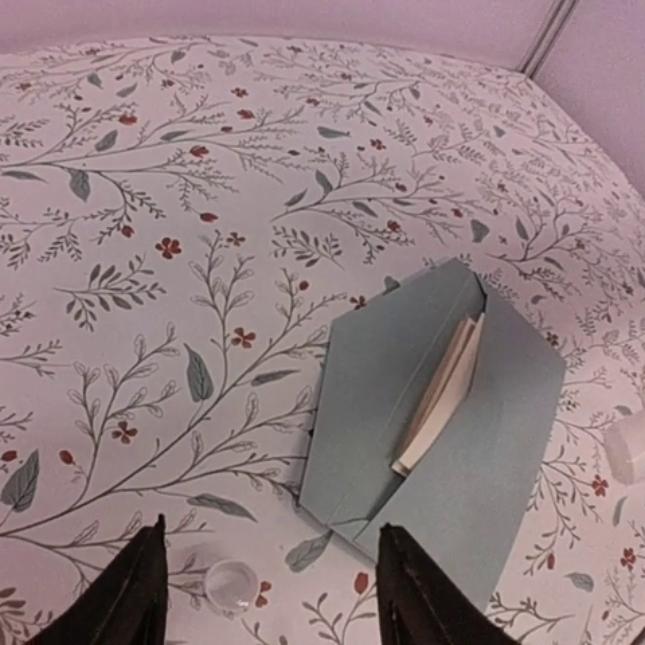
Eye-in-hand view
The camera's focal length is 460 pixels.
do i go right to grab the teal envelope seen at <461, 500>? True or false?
True.
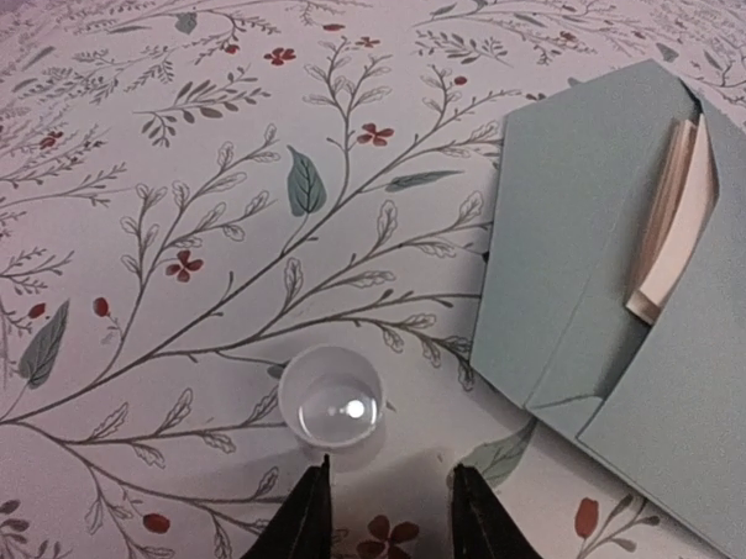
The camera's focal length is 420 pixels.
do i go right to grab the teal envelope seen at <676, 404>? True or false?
True.
